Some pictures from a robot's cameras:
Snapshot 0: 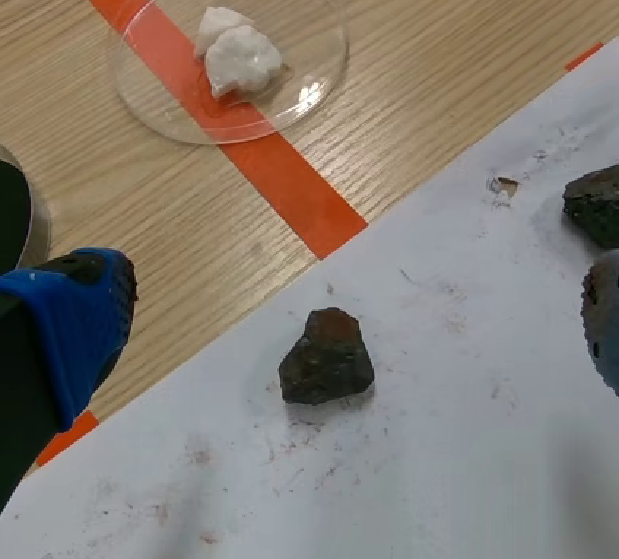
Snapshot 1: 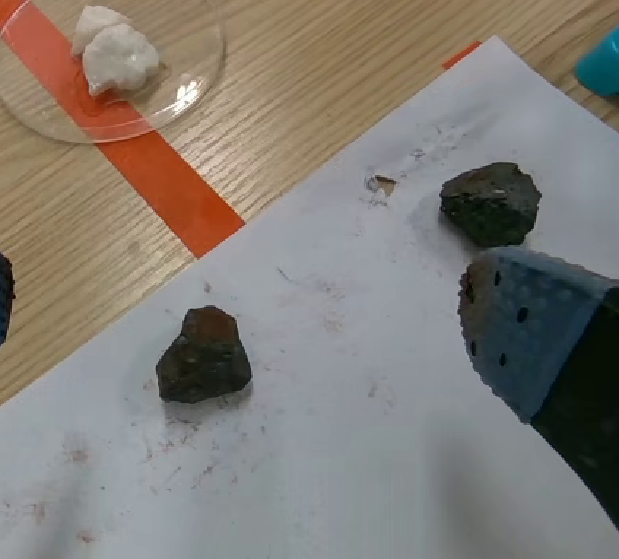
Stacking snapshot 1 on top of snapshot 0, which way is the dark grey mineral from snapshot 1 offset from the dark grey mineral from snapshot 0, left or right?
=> left
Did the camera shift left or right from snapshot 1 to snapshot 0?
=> left
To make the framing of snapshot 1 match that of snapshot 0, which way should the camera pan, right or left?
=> left
